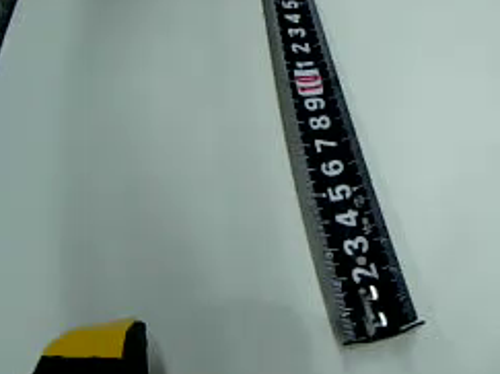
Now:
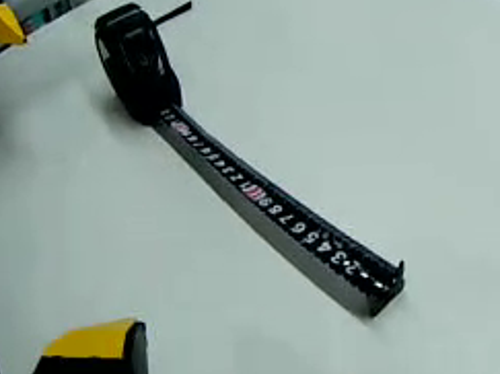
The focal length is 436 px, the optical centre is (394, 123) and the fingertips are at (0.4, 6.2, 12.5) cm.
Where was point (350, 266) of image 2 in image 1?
[363, 268]
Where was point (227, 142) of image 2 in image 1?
out of view
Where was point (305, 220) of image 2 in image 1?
[346, 161]
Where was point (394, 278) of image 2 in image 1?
[403, 315]
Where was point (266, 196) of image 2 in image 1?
[320, 95]
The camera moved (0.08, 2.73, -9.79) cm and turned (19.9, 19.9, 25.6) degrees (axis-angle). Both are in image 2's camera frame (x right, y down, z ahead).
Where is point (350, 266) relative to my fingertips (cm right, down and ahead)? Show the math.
Match in image 1: (363, 268)
Lens distortion: small
Without the rotation = (363, 268) rotated by (-19.9, -19.9, -25.6) degrees = (309, 520)
Parallax in y = 520 - 266 = 254 px
Pixels from centre = 520 - 123 = 397 px
Depth = (focal length × move down - pixels from centre × move ahead) / parallax = (436 × 2.73 - 397 × (-9.79)) / 254 = (1190.28 - (-3886.63)) / 254 = 5076.91 / 254 = 20.0 cm
Right of the camera ≈ -2.1 cm
Down from the camera ≈ 6.8 cm
Offset = (right, down, depth) - fingertips = (-2.1, 6.8, 20.0) - (0.4, 6.2, 12.5) = (-2.5, 0.6, 7.5) cm
If I closed now, would that point be between the fingertips? no
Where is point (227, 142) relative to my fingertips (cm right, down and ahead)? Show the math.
Match in image 1: out of view, so can't triangulate
Estimated depth ≈ 29.3 cm
Right of the camera ≈ -11.8 cm
Down from the camera ≈ 1.3 cm
Offset = (right, down, depth) - fingertips = (-11.8, 1.3, 29.3) - (0.4, 6.2, 12.5) = (-12.2, -4.9, 16.8) cm
If I closed now, would that point be between the fingertips? no
